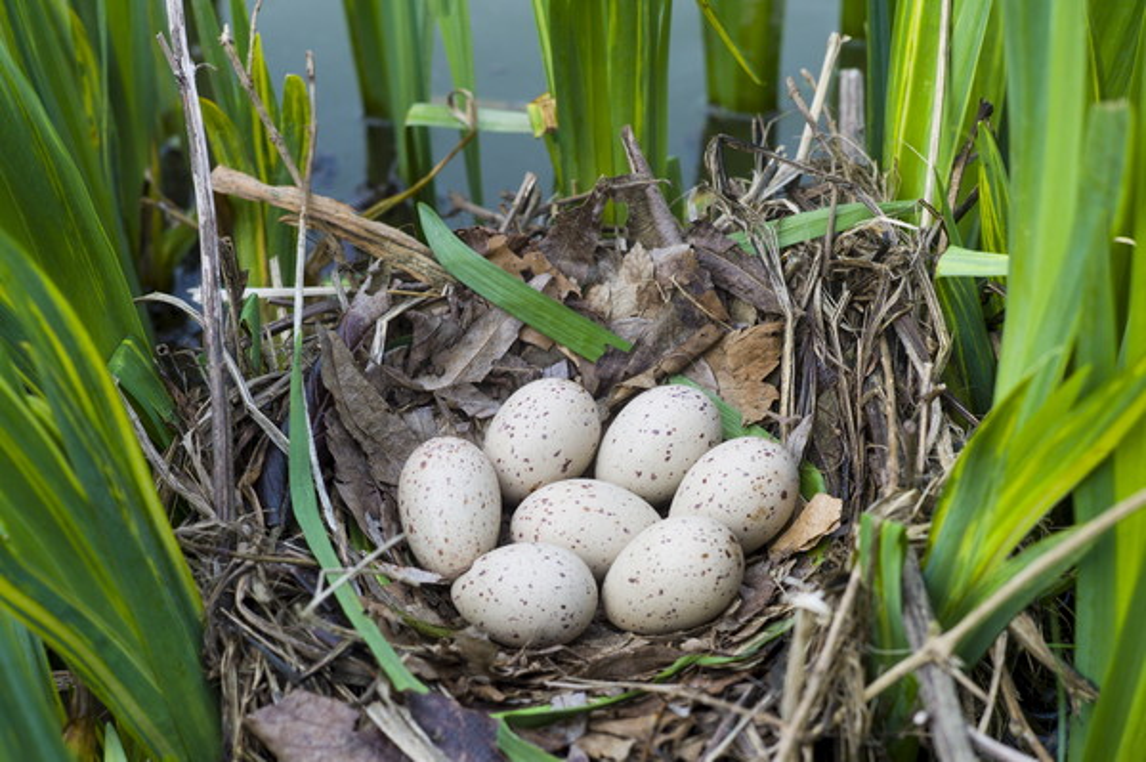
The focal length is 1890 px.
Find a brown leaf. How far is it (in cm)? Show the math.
Location: (365, 413)
Edges: (323, 337), (400, 472)
Size in pixels = √((400 - 323)² + (472 - 337)²) = 155 px
Actual size ≈ 4.8 cm
Distance = focal length × actual size / size in pixels = 1890 × 4.8 / 155 = 58.5 cm
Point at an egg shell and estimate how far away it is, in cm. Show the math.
Location: (583, 520)
Edges: (514, 516), (657, 520)
Size in pixels = √((657 - 514)² + (520 - 516)²) = 143 px
Actual size ≈ 4.3 cm
Distance = focal length × actual size / size in pixels = 1890 × 4.3 / 143 = 56.8 cm
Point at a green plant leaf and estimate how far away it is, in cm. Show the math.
Location: (323, 541)
Edges: (297, 335), (396, 690)
Size in pixels = √((396 - 297)² + (690 - 335)²) = 369 px
Actual size ≈ 9.9 cm
Distance = focal length × actual size / size in pixels = 1890 × 9.9 / 369 = 50.7 cm
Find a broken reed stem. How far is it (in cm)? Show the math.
Location: (340, 224)
Edges: (214, 169), (455, 281)
Size in pixels = √((455 - 214)² + (281 - 169)²) = 266 px
Actual size ≈ 8.5 cm
Distance = focal length × actual size / size in pixels = 1890 × 8.5 / 266 = 60.4 cm
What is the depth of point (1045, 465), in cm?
43.1
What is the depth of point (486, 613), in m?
0.53
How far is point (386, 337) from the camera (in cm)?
60.4
